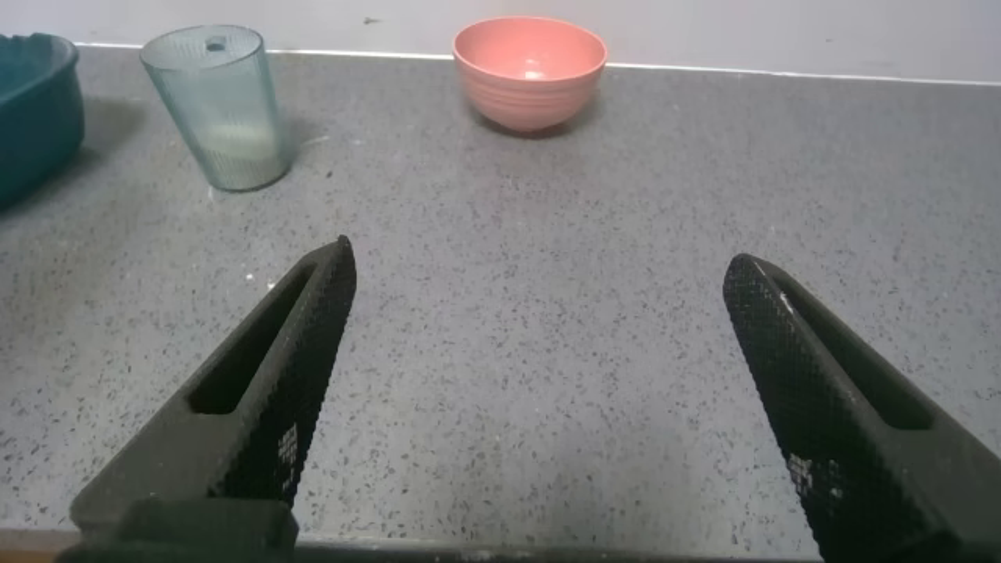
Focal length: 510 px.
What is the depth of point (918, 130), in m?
0.534
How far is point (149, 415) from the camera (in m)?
0.283
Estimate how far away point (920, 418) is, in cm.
7.4
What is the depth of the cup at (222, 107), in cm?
36.9
